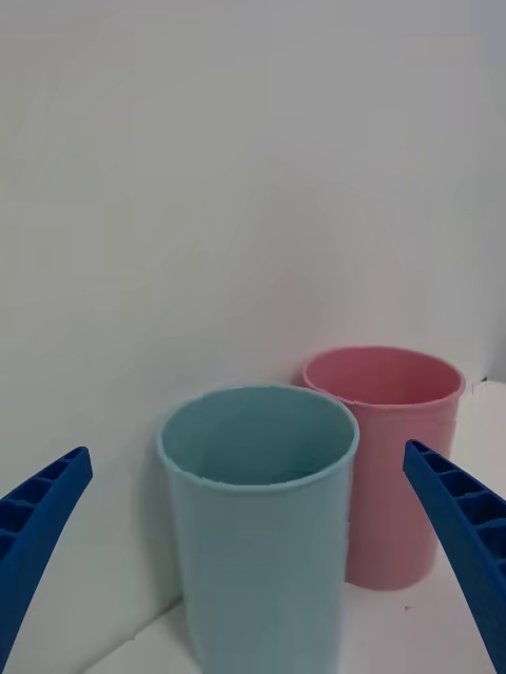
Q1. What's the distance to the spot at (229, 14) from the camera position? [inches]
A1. 13.2 in.

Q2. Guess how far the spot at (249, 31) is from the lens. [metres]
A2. 0.351 m.

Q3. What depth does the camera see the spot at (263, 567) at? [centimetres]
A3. 29.4 cm.

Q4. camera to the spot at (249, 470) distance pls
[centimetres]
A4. 42.9 cm.

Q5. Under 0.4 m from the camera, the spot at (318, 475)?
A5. Yes.

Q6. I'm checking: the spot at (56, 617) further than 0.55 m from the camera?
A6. No.

